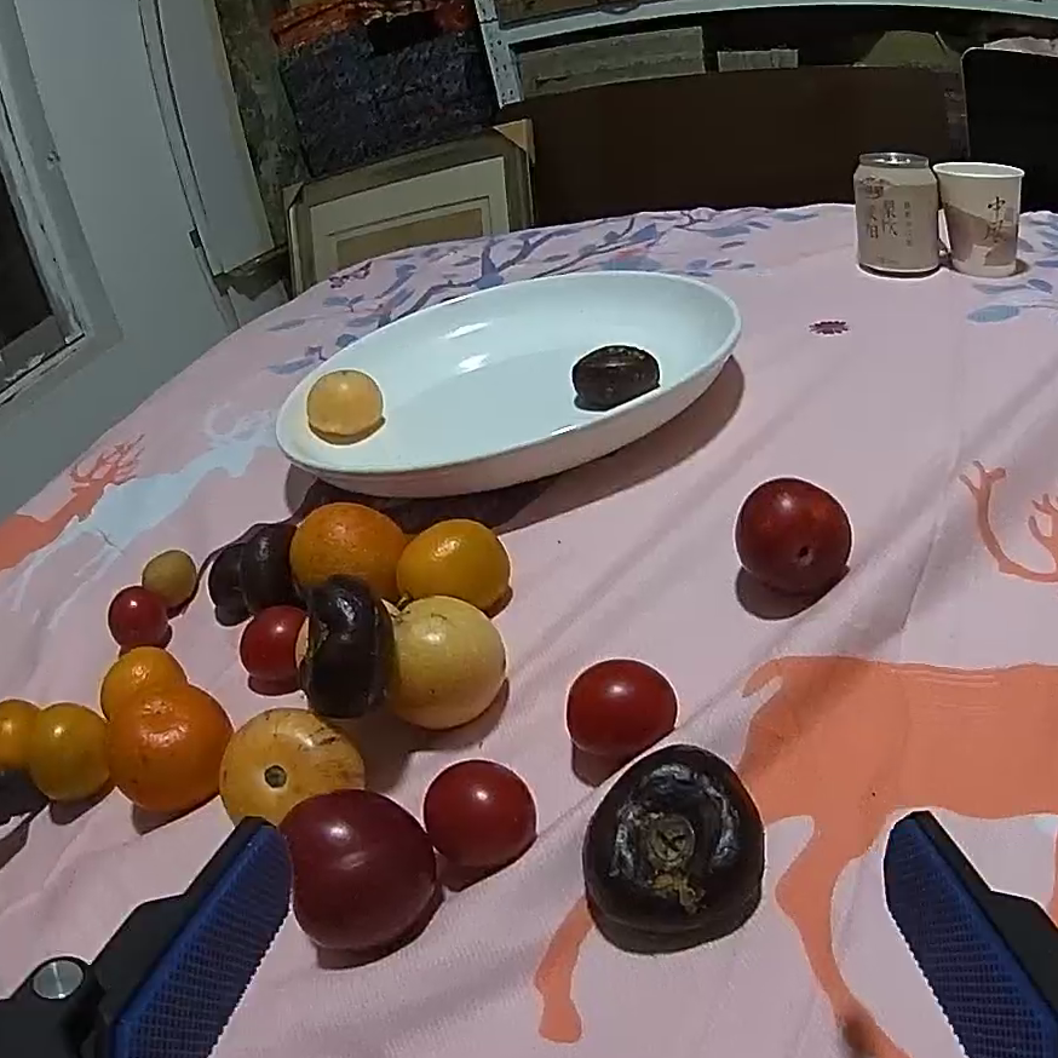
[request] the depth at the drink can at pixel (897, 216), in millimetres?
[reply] 454 mm
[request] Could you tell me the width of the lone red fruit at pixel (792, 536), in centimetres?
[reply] 4.0 cm
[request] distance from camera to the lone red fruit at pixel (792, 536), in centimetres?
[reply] 23.0 cm
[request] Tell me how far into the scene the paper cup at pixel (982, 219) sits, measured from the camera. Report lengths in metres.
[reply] 0.438 m
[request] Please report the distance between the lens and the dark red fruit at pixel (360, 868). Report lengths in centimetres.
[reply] 16.0 cm
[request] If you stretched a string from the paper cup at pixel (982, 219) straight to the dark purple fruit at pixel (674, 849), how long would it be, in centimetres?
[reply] 51.5 cm
